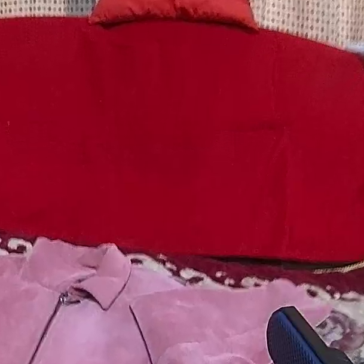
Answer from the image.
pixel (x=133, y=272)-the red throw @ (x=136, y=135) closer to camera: pixel (x=133, y=272)
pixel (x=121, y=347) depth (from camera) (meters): 0.39
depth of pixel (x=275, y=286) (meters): 0.60
